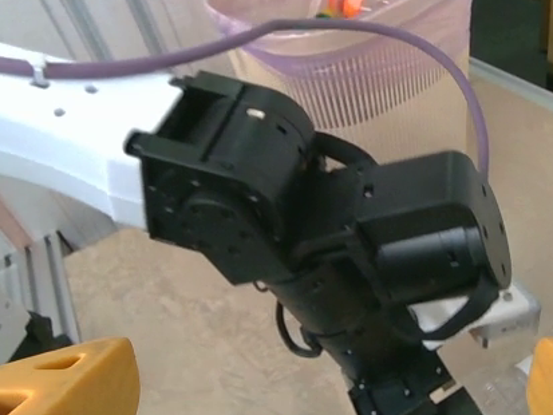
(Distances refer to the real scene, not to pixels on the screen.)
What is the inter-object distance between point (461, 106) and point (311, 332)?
37.3 cm

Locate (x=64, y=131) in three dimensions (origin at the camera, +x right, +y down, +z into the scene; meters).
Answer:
(-0.090, -0.033, 0.233)

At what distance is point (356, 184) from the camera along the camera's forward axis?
251mm

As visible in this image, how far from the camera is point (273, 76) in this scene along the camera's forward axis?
487 millimetres

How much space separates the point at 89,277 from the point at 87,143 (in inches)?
22.00

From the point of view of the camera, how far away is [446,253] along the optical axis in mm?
225

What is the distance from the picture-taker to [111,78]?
0.829 ft

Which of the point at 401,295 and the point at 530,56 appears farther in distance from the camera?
the point at 530,56

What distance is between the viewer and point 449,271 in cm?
22.8

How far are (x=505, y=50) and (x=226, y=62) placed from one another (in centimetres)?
195.1

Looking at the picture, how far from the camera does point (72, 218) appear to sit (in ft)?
2.780

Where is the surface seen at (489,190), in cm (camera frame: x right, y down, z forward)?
(10.6, -0.8, 25.2)

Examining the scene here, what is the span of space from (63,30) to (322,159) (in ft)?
1.833

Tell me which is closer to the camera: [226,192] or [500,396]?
[226,192]

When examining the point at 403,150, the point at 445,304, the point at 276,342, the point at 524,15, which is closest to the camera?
the point at 445,304

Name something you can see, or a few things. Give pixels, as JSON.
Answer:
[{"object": "bin", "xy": [347, 15]}]

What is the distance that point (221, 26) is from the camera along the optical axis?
50.6 cm

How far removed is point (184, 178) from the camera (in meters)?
0.222
